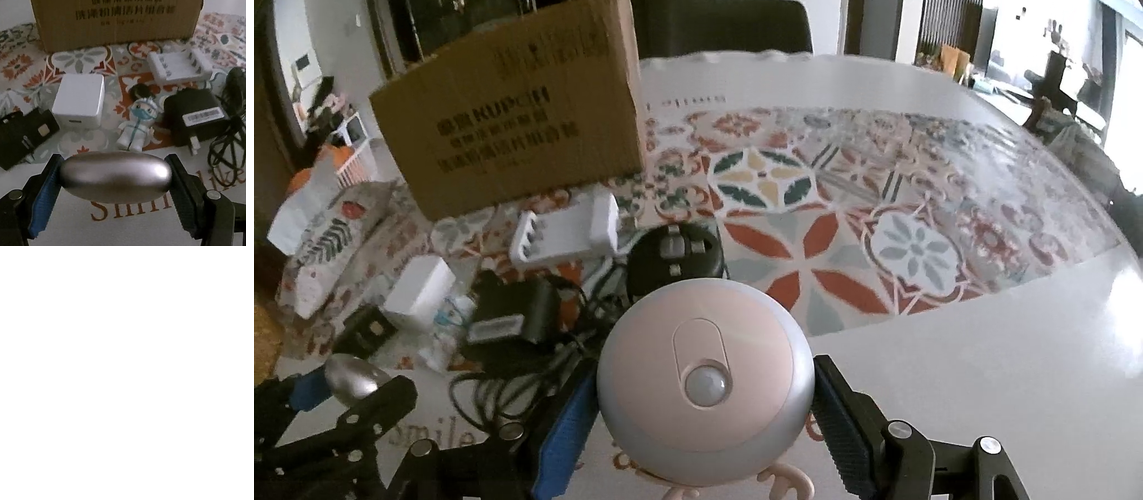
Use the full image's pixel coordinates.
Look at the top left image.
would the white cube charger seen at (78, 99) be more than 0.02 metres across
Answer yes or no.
Yes.

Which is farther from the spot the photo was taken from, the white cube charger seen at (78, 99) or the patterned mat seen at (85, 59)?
patterned mat

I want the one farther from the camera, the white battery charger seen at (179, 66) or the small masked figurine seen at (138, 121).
white battery charger

